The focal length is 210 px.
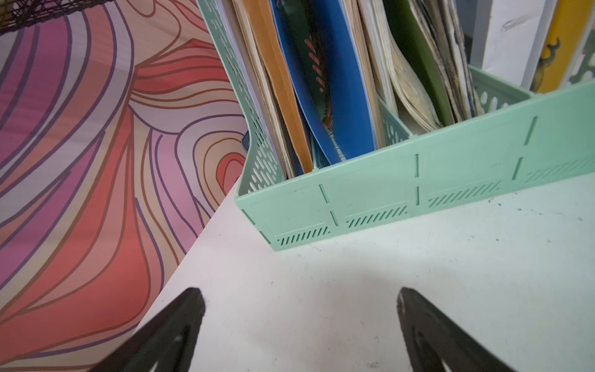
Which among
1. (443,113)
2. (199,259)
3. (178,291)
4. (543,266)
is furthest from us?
(199,259)

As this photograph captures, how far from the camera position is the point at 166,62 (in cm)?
33.8

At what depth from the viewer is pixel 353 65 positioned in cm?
15.5

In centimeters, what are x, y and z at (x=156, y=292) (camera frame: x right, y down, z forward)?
(-21.6, 15.7, 31.6)

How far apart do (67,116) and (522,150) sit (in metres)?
0.46

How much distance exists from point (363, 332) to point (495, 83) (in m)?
0.22

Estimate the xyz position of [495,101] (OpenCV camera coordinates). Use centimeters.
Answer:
(16.9, -6.5, 17.8)

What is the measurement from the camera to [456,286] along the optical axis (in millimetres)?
161

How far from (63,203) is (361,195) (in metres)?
0.33

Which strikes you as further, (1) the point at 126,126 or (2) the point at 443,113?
(1) the point at 126,126

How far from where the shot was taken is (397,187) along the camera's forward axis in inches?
7.38

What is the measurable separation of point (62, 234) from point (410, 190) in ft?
1.25

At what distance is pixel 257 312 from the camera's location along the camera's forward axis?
20.9 centimetres

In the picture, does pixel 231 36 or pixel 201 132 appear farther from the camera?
pixel 201 132

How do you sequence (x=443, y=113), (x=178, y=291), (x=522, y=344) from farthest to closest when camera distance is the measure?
1. (x=178, y=291)
2. (x=443, y=113)
3. (x=522, y=344)

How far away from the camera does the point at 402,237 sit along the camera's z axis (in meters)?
0.20

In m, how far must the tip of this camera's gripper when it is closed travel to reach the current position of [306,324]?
0.11

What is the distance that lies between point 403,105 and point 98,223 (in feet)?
1.26

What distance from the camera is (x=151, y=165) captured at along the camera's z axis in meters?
0.32

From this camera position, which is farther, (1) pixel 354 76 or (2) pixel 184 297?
(1) pixel 354 76

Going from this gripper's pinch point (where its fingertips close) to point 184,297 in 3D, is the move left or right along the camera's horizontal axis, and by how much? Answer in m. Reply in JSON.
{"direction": "left", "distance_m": 0.047}

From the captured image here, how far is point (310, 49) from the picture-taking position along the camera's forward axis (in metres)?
0.33

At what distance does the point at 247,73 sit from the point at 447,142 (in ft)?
0.55

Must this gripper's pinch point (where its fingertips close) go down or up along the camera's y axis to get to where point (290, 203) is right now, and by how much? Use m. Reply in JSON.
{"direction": "up", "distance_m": 0.032}

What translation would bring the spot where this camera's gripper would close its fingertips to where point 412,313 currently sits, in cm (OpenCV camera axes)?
(4.6, -0.1, -1.2)

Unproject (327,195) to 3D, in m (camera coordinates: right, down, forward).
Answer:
(0.028, 0.011, 0.193)

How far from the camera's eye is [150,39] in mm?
318
